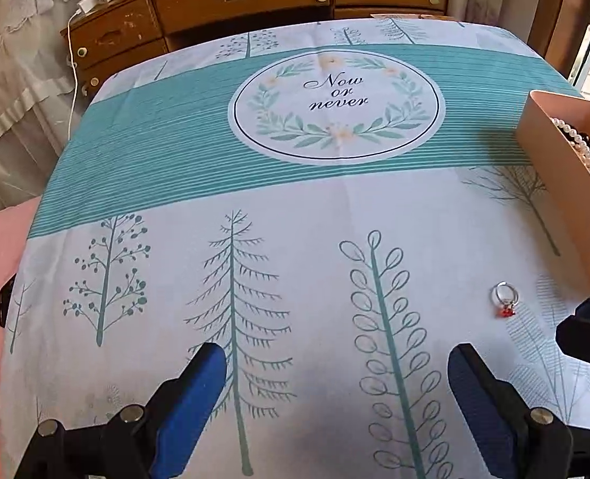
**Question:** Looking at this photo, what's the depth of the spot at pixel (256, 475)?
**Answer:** 13.2 cm

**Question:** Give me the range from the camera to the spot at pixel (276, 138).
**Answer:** 26.0 cm

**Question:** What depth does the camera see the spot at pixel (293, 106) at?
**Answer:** 28.3 cm

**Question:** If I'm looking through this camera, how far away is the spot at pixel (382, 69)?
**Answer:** 30.7 cm

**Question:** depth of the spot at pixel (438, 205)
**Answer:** 20.3 cm

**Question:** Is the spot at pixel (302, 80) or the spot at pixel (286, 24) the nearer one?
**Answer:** The spot at pixel (302, 80)

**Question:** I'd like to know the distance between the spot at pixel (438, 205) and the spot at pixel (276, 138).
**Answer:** 13.8 cm

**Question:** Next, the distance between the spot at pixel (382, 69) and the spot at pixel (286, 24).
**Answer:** 68.5 cm

